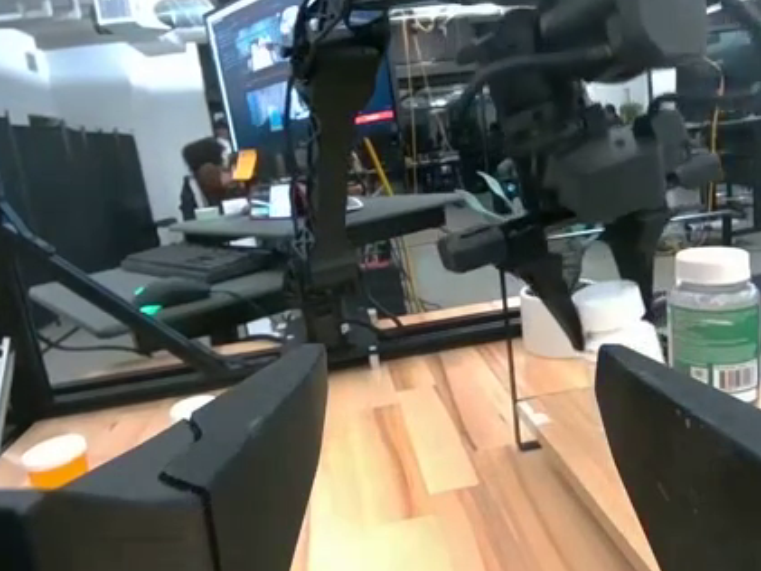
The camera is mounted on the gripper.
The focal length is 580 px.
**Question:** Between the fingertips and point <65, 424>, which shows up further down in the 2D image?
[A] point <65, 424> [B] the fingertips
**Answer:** A

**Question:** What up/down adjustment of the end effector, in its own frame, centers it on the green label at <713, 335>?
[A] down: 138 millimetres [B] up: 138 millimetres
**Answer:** A

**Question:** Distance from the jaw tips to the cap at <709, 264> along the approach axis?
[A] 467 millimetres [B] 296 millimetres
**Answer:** B

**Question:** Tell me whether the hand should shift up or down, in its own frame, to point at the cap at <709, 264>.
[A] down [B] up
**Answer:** A

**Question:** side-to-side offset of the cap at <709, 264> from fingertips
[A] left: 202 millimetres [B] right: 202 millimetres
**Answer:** B

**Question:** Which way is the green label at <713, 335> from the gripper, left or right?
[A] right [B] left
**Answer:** A

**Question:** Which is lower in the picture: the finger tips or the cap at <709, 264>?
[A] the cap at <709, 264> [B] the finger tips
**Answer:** B

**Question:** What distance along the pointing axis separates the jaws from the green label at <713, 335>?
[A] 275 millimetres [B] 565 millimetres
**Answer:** A

